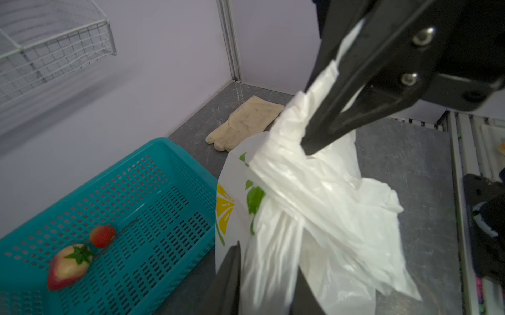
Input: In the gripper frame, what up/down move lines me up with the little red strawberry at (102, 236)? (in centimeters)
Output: down 20.0 cm
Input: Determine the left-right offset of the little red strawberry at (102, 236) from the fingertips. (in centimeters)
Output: left 29.5 cm
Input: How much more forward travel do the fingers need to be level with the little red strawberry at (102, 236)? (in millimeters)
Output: 184 mm
